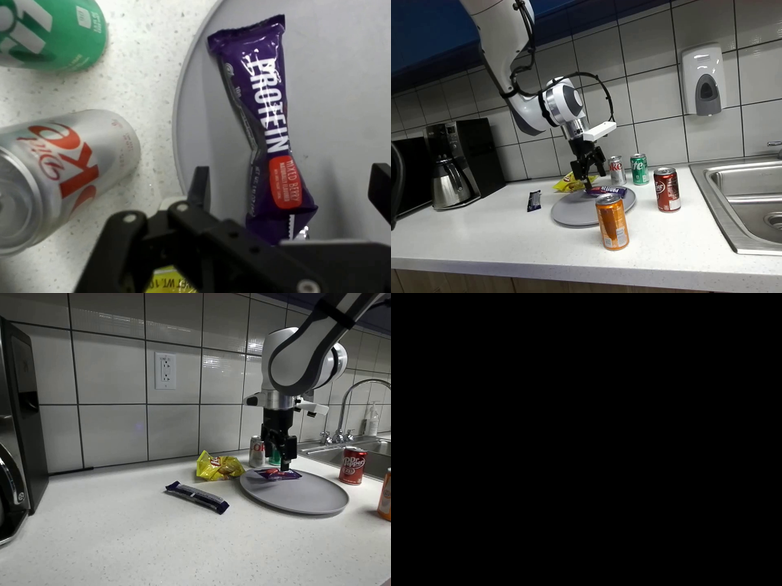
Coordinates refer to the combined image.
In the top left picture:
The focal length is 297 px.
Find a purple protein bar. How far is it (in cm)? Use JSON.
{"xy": [266, 102], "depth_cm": 17.7}
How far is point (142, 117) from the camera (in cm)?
21.9
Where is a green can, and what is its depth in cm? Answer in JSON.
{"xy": [52, 34], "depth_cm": 15.2}
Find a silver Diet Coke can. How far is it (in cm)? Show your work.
Position in the image: (64, 162)
Edges: (38, 120), (60, 226)
Apparent span = sqrt((60 - 38)^2 + (226 - 120)^2) = 108 px
Actual span ≈ 5.5 cm
Depth = focal length * actual span / apparent span = 297 * 5.5 / 108 = 15.1 cm
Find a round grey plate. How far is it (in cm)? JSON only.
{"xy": [377, 102], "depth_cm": 19.7}
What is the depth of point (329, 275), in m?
0.080
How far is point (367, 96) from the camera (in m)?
0.197
